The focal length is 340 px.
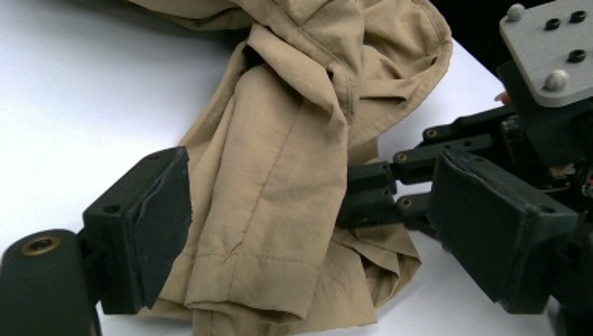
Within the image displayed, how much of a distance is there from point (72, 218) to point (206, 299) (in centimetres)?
8.4

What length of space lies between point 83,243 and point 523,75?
0.513 feet

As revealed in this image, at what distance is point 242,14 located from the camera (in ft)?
0.80

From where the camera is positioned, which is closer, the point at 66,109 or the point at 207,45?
the point at 66,109

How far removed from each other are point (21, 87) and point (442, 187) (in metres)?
0.23

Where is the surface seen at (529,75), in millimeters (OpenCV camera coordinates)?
(89, -35, 129)

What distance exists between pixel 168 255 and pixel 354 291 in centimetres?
12.4

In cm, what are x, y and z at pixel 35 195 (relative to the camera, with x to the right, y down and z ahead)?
(-13.0, 1.4, 16.3)

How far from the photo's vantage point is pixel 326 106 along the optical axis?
0.17 metres

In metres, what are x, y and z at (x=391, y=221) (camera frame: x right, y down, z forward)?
(0.051, 0.029, 0.183)

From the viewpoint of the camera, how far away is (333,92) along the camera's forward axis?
0.17 meters

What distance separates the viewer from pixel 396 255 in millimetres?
202

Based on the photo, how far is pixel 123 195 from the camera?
7.4 centimetres

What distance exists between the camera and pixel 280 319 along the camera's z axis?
14.1 cm

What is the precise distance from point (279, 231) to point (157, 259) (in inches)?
2.81

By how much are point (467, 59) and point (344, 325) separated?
16.07 inches

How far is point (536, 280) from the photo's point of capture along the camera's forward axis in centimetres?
7.3

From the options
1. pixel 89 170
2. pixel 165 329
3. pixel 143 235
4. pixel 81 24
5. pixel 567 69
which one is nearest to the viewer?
pixel 143 235

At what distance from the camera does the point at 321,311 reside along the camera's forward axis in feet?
0.57

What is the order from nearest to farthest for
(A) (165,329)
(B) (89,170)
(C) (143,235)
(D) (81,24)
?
(C) (143,235), (A) (165,329), (B) (89,170), (D) (81,24)

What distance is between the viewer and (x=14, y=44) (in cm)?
20.8

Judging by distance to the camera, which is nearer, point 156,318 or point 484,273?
point 484,273
